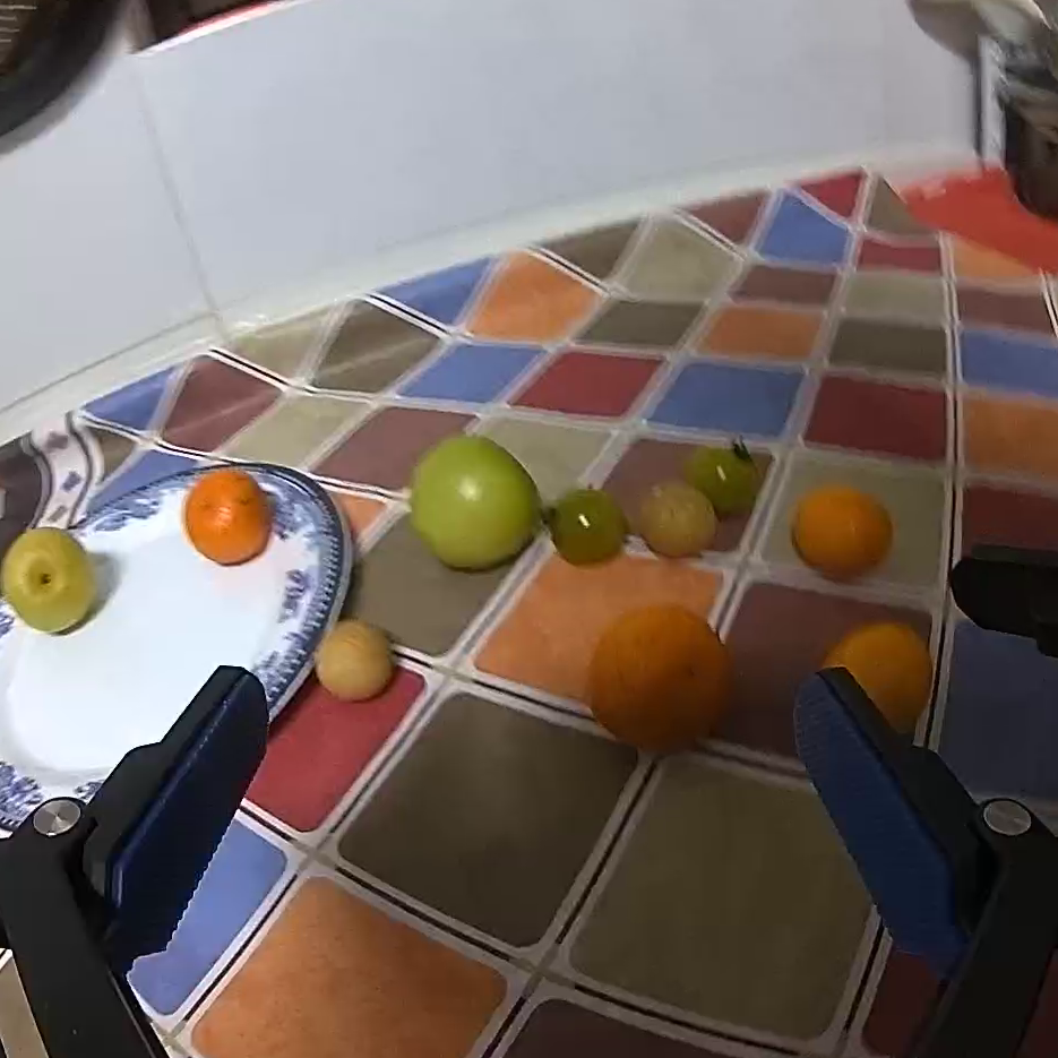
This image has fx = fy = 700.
Which is physically smaller: the yellow-green fruit @ (44, 578), or the small yellow fruit @ (353, 664)?
The small yellow fruit

Relative position in the image: is the large orange @ (661, 670) right or left of the blue-and-white plate @ (39, 715)?
Right

Looking at this image, is the large orange @ (661, 670) placed to the right or the left of the yellow-green fruit @ (44, 578)?
Right

Find the large orange @ (661, 670) in the image. Is the small yellow fruit @ (353, 664) to the right or left of it?
Left

From this view, does the large orange @ (661, 670) appear narrower than 1.6 cm?
No

Seen from the camera, does the large orange @ (661, 670) have to move closer or farther to get over to the yellow-green fruit @ (44, 578)?
Farther

